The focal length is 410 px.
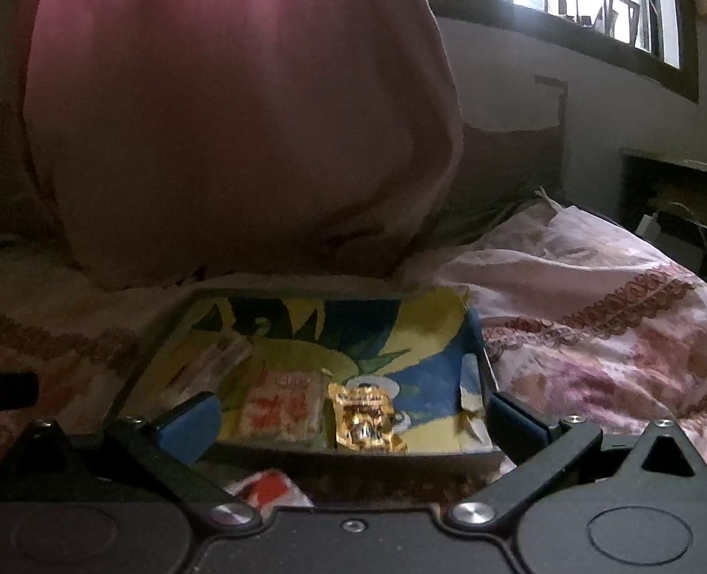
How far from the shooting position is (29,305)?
479mm

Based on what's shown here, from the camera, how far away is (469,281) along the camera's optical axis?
1.790 feet

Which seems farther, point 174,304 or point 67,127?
point 67,127

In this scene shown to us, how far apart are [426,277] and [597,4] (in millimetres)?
978

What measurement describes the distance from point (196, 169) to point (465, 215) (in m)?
0.531

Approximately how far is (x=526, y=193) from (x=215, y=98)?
0.675m

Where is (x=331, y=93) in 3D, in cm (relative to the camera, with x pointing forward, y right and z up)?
(63.7, -3.7, 32.6)

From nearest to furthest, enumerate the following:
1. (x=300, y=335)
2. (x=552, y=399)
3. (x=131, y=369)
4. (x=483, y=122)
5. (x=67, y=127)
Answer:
(x=552, y=399), (x=131, y=369), (x=300, y=335), (x=67, y=127), (x=483, y=122)

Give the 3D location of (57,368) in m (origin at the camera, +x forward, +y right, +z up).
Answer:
(0.368, -0.332, -0.089)

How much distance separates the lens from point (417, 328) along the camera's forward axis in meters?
0.499

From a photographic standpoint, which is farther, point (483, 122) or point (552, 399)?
point (483, 122)

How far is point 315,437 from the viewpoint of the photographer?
32.5 cm

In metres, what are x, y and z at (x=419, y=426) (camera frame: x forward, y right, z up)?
(0.360, 0.061, -0.129)

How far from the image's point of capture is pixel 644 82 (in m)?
0.802

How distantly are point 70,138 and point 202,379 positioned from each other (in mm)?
580

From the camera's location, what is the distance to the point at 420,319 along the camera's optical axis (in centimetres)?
50.4

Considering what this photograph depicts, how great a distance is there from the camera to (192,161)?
675mm

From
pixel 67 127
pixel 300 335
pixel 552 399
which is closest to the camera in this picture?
pixel 552 399

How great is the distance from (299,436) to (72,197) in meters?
0.620

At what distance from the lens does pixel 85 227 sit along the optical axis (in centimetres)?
61.9

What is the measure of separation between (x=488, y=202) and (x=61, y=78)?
0.914 m

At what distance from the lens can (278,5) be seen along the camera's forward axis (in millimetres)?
567

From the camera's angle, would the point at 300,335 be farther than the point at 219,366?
Yes
